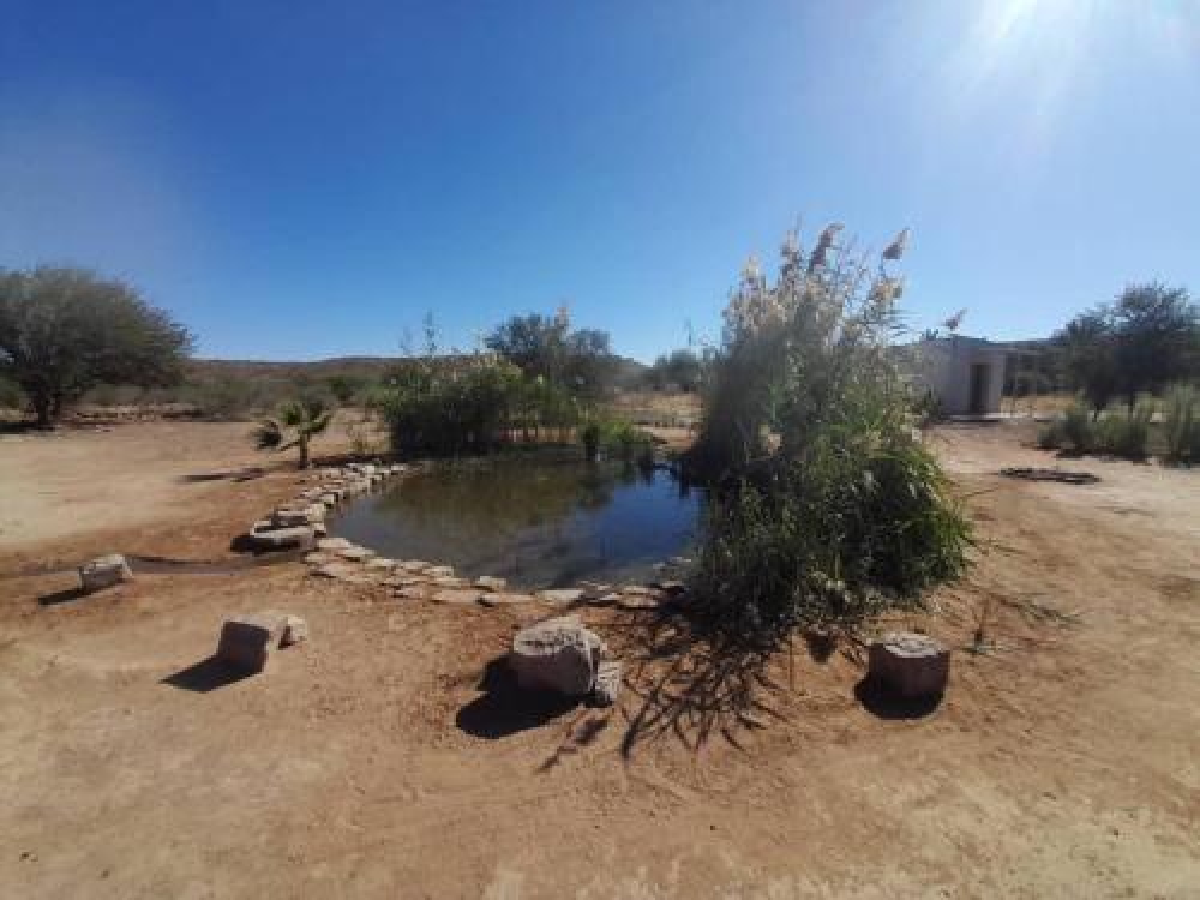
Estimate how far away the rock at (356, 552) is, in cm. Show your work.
Endpoints: (338, 553), (375, 553)
Physical size: about 29.1 cm
Apparent size = 375 - 338 = 37 px
Focal length: about 580 px
Distance from the camera = focal length * physical size / apparent size = 580 * 29.1 / 37 = 456.2 cm
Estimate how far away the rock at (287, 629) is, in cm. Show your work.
Endpoints: (264, 624), (307, 624)
Physical size: about 23.7 cm
Apparent size = 307 - 264 = 43 px
Distance from the camera = focal length * physical size / apparent size = 580 * 23.7 / 43 = 319.7 cm
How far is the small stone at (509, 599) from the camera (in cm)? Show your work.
Endpoints: (479, 599), (532, 599)
Physical size: about 34.3 cm
Apparent size = 532 - 479 = 53 px
Distance from the camera = focal length * physical size / apparent size = 580 * 34.3 / 53 = 375.4 cm
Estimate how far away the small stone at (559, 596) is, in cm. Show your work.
Endpoints: (535, 595), (582, 595)
Physical size: about 30.2 cm
Apparent size = 582 - 535 = 47 px
Distance from the camera = focal length * physical size / apparent size = 580 * 30.2 / 47 = 372.7 cm
